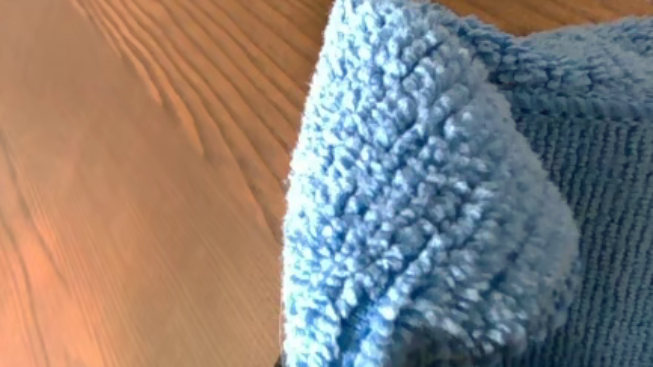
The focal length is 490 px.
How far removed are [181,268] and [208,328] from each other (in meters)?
0.042

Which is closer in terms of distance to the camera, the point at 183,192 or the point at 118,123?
the point at 183,192

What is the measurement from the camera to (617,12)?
150 mm

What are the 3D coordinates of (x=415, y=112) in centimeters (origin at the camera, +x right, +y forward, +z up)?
(1.1, 6.0, 0.9)

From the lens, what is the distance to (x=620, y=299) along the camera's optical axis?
9.7 centimetres

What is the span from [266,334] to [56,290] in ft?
0.839

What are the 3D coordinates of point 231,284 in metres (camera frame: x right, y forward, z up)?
(-0.051, 0.266, -0.054)

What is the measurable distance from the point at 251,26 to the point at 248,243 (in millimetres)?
119

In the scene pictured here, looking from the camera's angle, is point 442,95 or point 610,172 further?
point 610,172

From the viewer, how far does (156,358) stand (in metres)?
0.309

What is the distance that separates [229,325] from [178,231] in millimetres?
70

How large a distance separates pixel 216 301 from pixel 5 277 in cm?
34.3

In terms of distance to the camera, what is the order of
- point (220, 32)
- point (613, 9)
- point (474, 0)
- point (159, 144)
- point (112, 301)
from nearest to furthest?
point (613, 9), point (474, 0), point (220, 32), point (159, 144), point (112, 301)

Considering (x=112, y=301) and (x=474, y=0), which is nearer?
(x=474, y=0)

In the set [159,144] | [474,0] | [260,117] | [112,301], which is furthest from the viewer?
[112,301]

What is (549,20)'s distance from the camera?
0.542 ft

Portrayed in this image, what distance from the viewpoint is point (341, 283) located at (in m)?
0.063

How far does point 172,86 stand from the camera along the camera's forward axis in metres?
0.319

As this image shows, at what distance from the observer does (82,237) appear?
1.274 feet

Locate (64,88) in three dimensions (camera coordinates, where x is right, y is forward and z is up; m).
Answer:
(-0.234, 0.437, 0.085)

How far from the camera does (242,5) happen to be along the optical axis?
0.277m

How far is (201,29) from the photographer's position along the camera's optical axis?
30.1 centimetres
